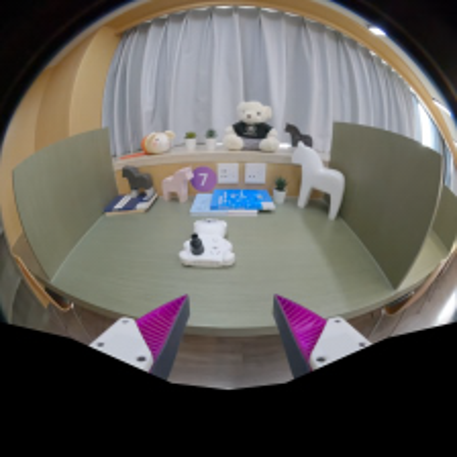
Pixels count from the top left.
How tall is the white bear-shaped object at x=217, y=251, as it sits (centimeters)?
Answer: 6.4 centimeters.
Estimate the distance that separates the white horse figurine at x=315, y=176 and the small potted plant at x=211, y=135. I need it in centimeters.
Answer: 48.4 centimeters.
